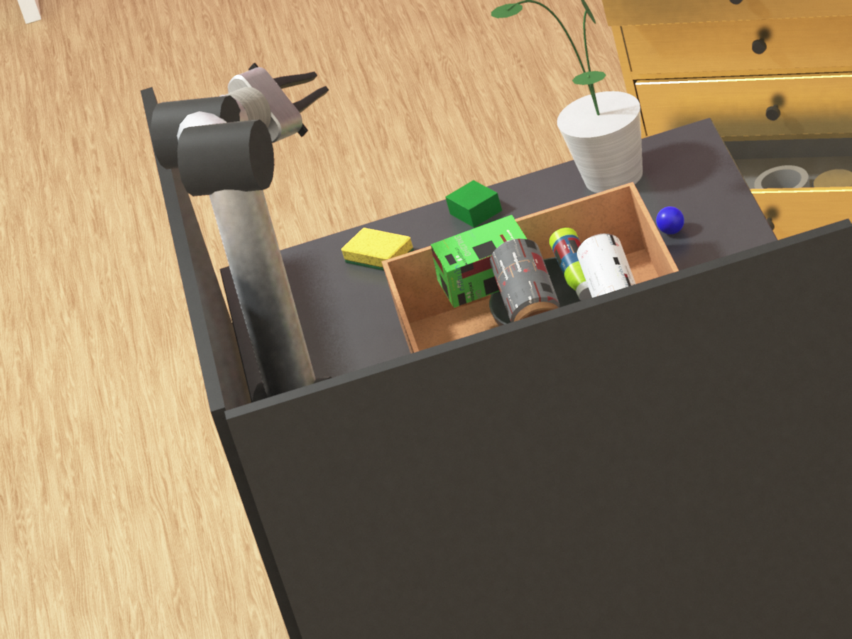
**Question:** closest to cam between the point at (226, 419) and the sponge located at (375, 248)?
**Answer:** The point at (226, 419)

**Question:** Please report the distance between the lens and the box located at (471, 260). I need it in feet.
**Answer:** 14.9 feet

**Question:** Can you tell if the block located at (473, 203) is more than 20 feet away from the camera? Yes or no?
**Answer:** No

